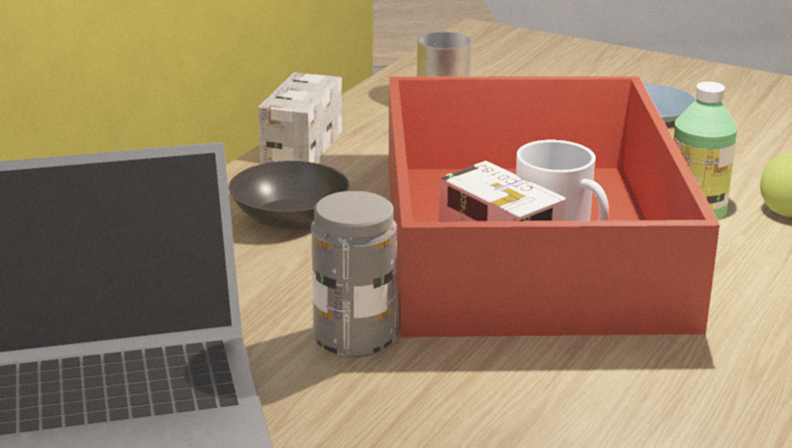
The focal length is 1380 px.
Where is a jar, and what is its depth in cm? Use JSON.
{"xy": [354, 273], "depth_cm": 126.3}
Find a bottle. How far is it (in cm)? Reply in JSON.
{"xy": [709, 144], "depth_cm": 153.5}
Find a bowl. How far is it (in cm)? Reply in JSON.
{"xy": [285, 191], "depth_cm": 161.4}
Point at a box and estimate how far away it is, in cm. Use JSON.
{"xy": [300, 119], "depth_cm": 166.7}
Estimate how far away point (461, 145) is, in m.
1.68
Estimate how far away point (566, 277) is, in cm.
132.1
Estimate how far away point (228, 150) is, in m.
2.03
